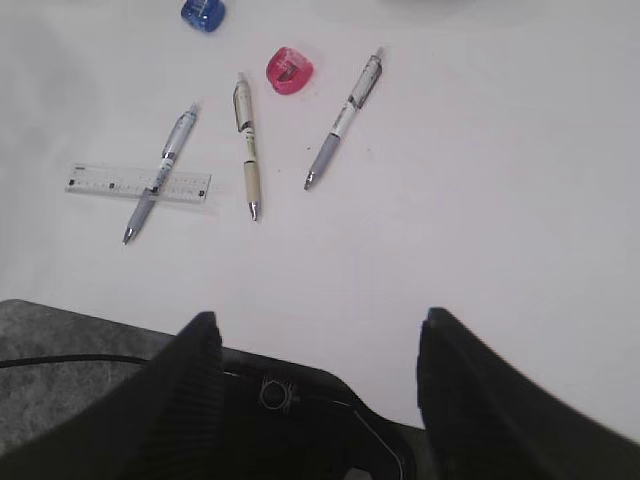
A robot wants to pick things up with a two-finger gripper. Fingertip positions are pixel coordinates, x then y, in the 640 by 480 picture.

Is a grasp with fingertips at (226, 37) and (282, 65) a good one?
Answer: No

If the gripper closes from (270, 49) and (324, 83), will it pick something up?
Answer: Yes

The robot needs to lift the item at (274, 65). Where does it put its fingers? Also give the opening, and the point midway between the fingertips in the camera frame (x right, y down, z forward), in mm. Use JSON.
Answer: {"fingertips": [[261, 90], [320, 58]], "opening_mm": 64, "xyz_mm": [-29, -139, 466]}

